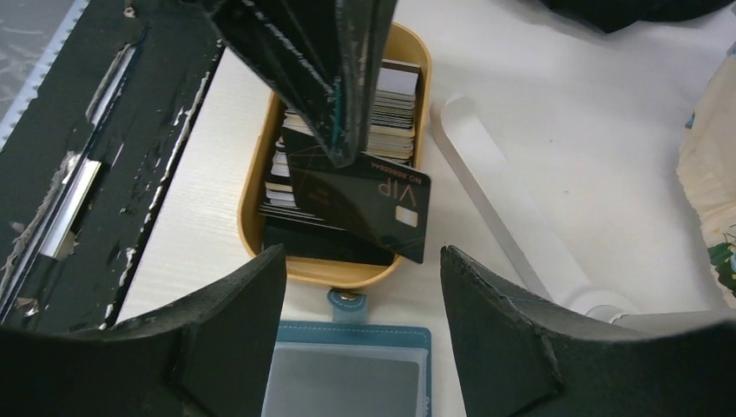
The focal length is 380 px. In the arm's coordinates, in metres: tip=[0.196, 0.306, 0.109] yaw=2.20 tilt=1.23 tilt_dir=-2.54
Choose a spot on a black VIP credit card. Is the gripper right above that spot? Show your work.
Black VIP credit card: at (369, 195)
Spot straight below the gripper: (354, 277)
Gap right in the picture ≈ 0.006 m
Gap up in the picture ≈ 0.035 m
Picture right, in the arm's axes = (cos(yaw), sin(yaw)) = (cos(2.20), sin(2.20)) = (-0.589, 0.808)
Picture up, in the arm's axes = (-sin(yaw), cos(yaw)) = (-0.808, -0.589)
Move = gap right × picture right + gap up × picture up = 0.006 × (-0.589, 0.808) + 0.035 × (-0.808, -0.589) = (-0.032, -0.016) m
Goal = tip + move = (0.196, 0.306) + (-0.032, -0.016) = (0.164, 0.290) m
Distance to move = √((-0.032)² + (-0.016)²) = 0.036 m
Lined up (within 0.02 m)? 0.036 ≥ 0.02, so no
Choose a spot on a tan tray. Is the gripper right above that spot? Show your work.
Tan tray: at (404, 48)
Spot straight below the gripper: (354, 277)
Gap right in the picture ≈ 0.035 m
Gap up in the picture ≈ 0.166 m
Picture right, in the arm's axes = (cos(yaw), sin(yaw)) = (cos(2.20), sin(2.20)) = (-0.589, 0.808)
Picture up, in the arm's axes = (-sin(yaw), cos(yaw)) = (-0.808, -0.589)
Move = gap right × picture right + gap up × picture up = 0.035 × (-0.589, 0.808) + 0.166 × (-0.808, -0.589) = (-0.155, -0.069) m
Goal = tip + move = (0.196, 0.306) + (-0.155, -0.069) = (0.041, 0.237) m
Distance to move = √((-0.155)² + (-0.069)²) = 0.170 m
Lined up (within 0.02 m)? 0.170 ≥ 0.02, so no
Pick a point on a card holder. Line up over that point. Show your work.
Card holder: at (351, 369)
Spot straight below the gripper: (354, 277)
Gap right in the picture ≈ 0.000 m
Gap up in the picture ≈ -0.049 m
Picture right, in the arm's axes = (cos(yaw), sin(yaw)) = (cos(2.20), sin(2.20)) = (-0.589, 0.808)
Picture up, in the arm's axes = (-sin(yaw), cos(yaw)) = (-0.808, -0.589)
Move = gap right × picture right + gap up × picture up = 0.000 × (-0.589, 0.808) + (-0.049) × (-0.808, -0.589) = (0.040, 0.029) m
Goal = tip + move = (0.196, 0.306) + (0.040, 0.029) = (0.236, 0.335) m
Distance to move = √(0.040² + 0.029²) = 0.049 m
Lined up to begin with (within 0.02 m)? 0.049 ≥ 0.02, so no
